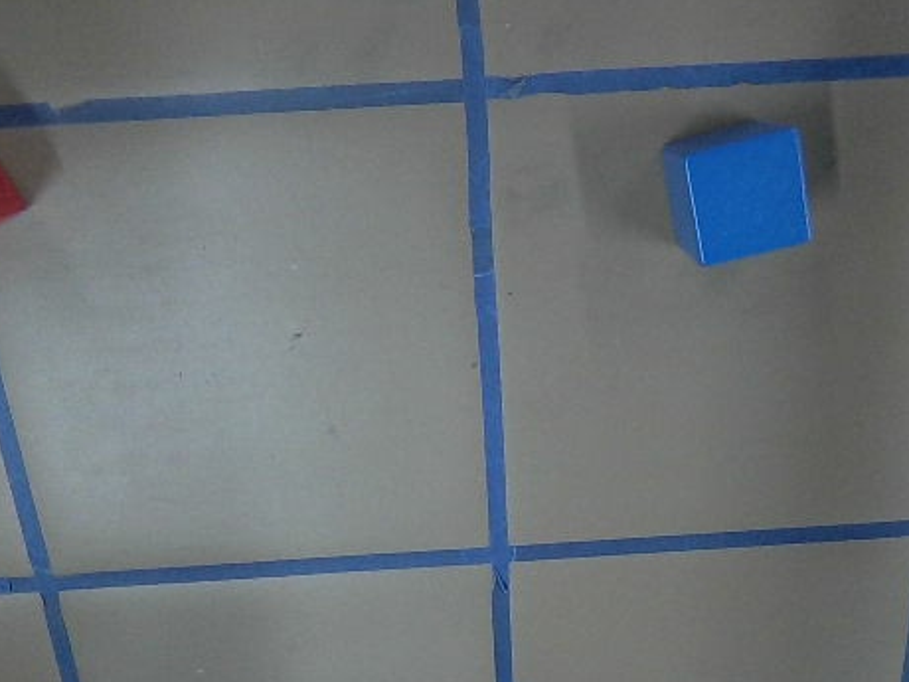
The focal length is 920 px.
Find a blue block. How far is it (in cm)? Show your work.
Location: (736, 180)
Edges: (728, 128), (748, 255)
Apparent size = √((748 − 728)² + (255 − 128)²) = 129 px
Actual size ≈ 5.6 cm
Depth = focal length × actual size / apparent size = 920 × 5.6 / 129 = 39.9 cm
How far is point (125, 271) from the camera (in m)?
0.438
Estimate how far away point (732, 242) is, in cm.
39.4
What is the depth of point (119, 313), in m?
0.445
